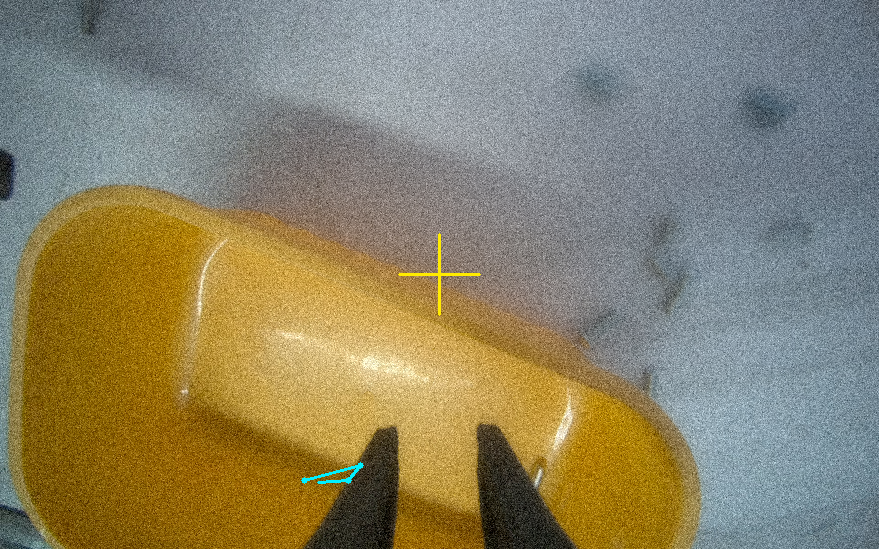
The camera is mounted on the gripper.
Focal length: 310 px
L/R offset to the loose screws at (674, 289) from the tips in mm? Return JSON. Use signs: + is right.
{"right_mm": 117}
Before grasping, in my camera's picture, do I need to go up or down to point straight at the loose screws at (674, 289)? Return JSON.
{"value": "up"}
